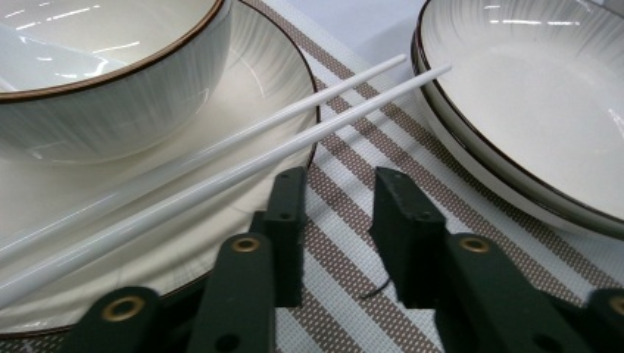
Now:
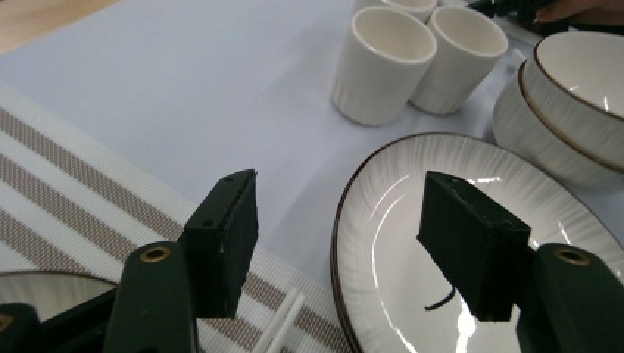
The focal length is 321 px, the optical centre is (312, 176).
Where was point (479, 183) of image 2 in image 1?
[571, 46]
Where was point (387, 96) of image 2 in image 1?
out of view
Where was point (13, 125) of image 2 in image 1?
out of view
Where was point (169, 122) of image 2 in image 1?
out of view
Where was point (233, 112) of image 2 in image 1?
out of view
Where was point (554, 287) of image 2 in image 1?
on the gripper
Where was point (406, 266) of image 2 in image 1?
[480, 83]
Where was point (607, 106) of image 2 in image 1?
out of view
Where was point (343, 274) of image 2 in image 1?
[423, 44]
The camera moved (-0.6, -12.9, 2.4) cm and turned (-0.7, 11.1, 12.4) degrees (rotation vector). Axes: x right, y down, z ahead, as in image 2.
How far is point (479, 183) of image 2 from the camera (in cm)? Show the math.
Match in image 1: (571, 46)
Lens distortion: small
With the camera's turn undone = (571, 46) rotated by (0.7, -11.1, -12.4) degrees = (454, 16)
Shift in y = 16 − 183 = -167 px
Pixels from centre = 16 − 176 = -160 px
Depth = (focal length × move down − pixels from centre × move ahead) ÷ shift = (321 × (-12.9) − (-160) × 2.4) ÷ (-167) = (-4140.9 − (-384)) ÷ (-167) = -3756.9 ÷ (-167) = 22.5 cm
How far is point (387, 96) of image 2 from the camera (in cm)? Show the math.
Match in image 1: out of view, so can't triangulate
Depth ≈ 22.8 cm
